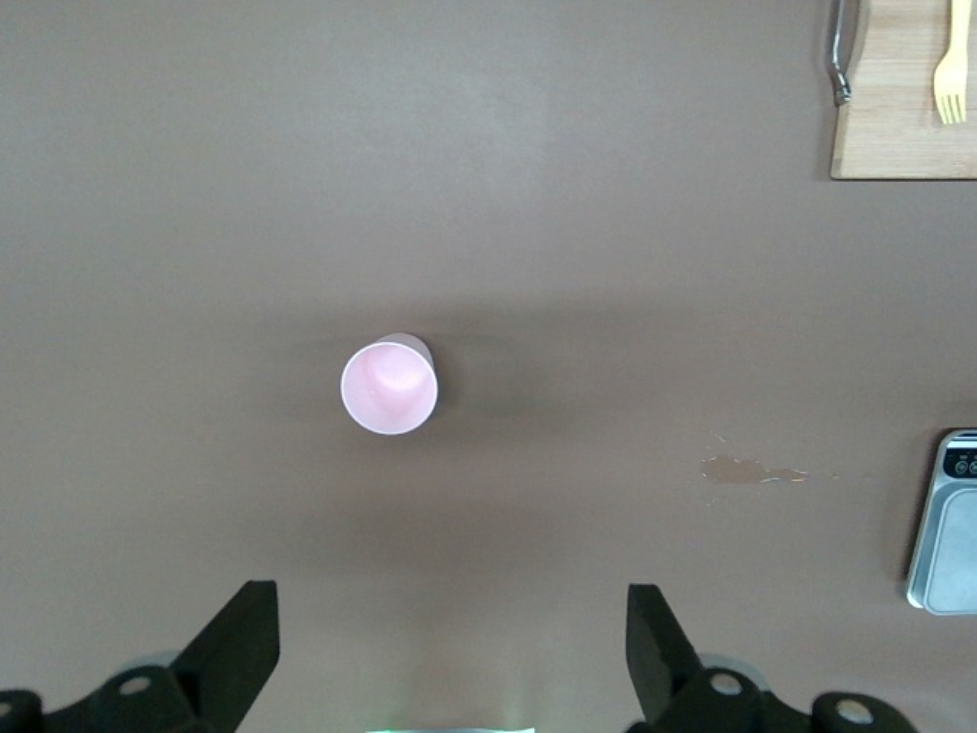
the pink cup lateral displacement = left: 8.7 cm
vertical aim offset for the pink cup, gripper frame = up: 1.7 cm
the pink cup distance to camera = 54.7 cm
